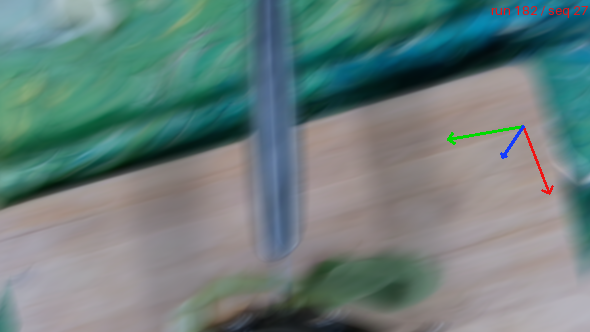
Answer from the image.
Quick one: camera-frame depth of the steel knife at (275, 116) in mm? Roughly 163 mm.
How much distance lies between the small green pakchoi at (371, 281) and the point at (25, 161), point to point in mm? Roughly 204 mm in a straight line.
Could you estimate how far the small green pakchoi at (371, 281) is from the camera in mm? Roughly 273 mm from the viewpoint.
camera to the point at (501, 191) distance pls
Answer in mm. The point at (501, 191) sits about 292 mm away.
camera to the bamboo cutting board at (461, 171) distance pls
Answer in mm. Maybe 292 mm.
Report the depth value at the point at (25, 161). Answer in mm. Close to 283 mm.
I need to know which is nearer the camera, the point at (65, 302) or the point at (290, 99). The point at (290, 99) is in front.
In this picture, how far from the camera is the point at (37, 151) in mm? 290 mm, roughly.
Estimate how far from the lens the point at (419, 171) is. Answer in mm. Its depth is about 292 mm.
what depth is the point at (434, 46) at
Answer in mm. Around 285 mm.
